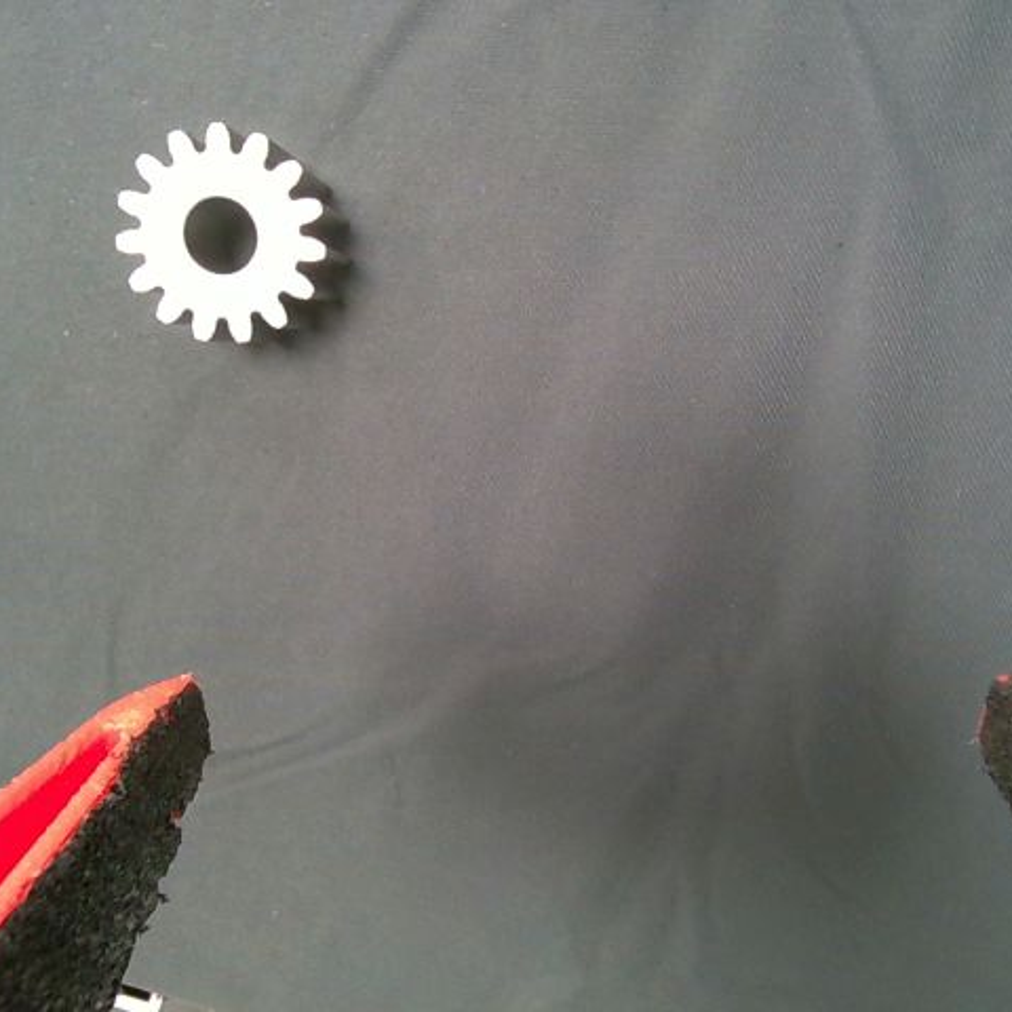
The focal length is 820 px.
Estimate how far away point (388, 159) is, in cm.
17.8
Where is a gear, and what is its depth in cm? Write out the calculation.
Pixel: (220, 241)
Endpoints: (218, 320), (228, 130)
Size in the image = sqrt((228 - 218)**2 + (320 - 130)**2) = 190 px
Actual size ~ 3.6 cm
Distance = focal length * actual size / size in the image = 820 * 3.6 / 190 = 15.5 cm
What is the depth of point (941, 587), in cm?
20.1
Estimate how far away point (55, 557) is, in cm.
19.7
